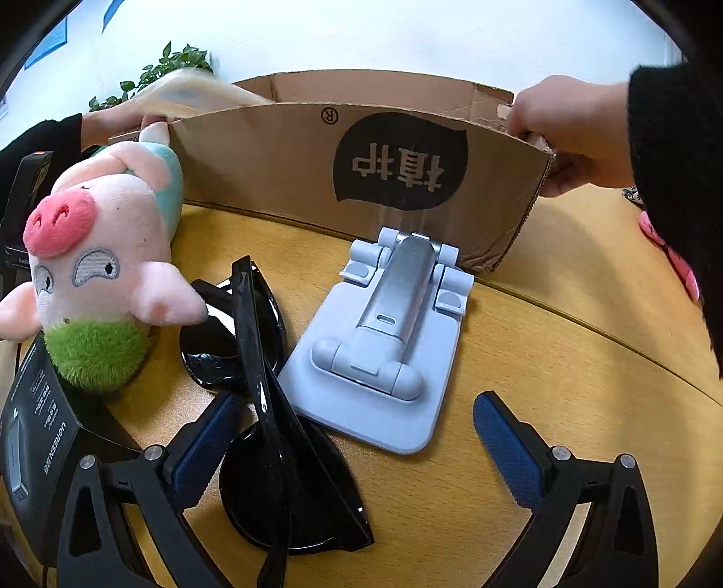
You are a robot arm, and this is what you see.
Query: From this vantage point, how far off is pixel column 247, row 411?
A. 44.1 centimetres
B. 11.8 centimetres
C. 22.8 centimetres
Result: B
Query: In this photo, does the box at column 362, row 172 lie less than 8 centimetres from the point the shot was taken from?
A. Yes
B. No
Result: B
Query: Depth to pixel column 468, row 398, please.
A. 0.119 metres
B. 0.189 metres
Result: A
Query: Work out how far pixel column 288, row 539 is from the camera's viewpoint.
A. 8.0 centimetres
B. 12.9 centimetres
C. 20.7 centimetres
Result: A
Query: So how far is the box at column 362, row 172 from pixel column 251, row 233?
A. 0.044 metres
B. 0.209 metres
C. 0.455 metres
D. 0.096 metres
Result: D
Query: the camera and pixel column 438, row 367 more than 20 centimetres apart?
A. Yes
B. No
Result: B
